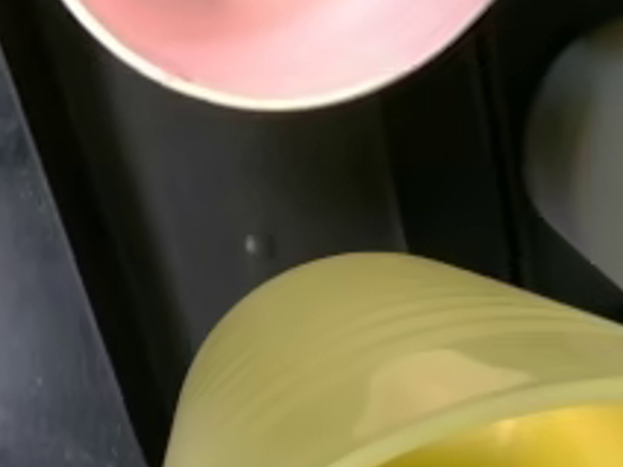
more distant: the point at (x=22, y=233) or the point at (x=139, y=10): The point at (x=22, y=233)
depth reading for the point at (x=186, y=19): 19.6 centimeters
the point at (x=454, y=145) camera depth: 24.6 centimeters
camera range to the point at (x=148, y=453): 24.5 centimeters
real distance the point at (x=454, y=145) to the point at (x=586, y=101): 3.6 centimeters
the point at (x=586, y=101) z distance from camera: 21.7 centimeters
